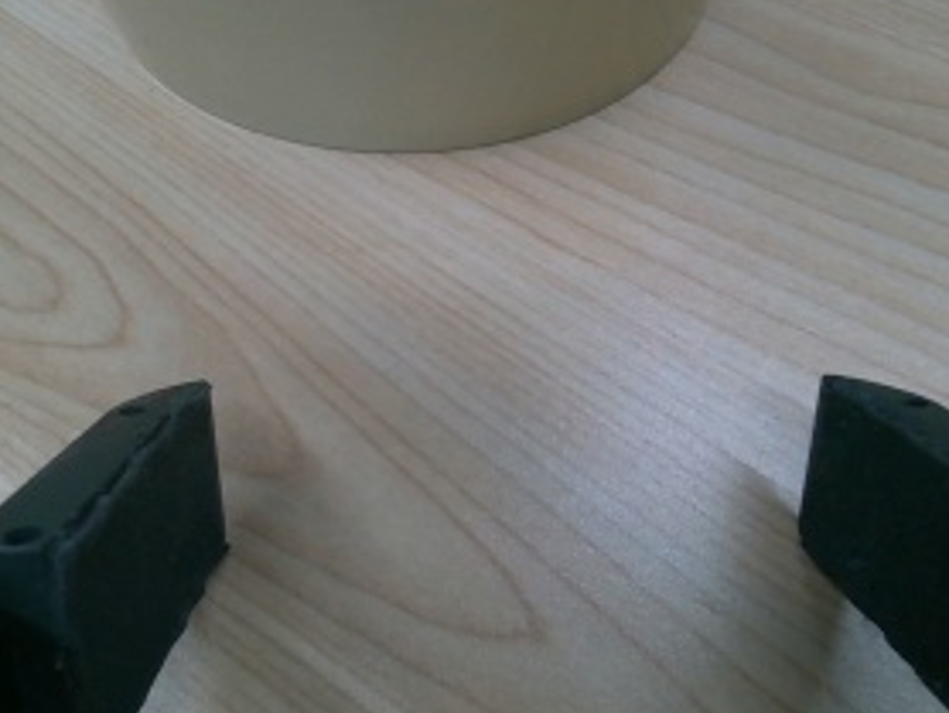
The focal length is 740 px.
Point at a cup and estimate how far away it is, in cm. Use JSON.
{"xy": [401, 39], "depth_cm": 11.4}
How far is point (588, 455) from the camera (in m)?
0.107
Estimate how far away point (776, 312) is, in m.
0.119
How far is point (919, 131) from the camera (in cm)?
13.8
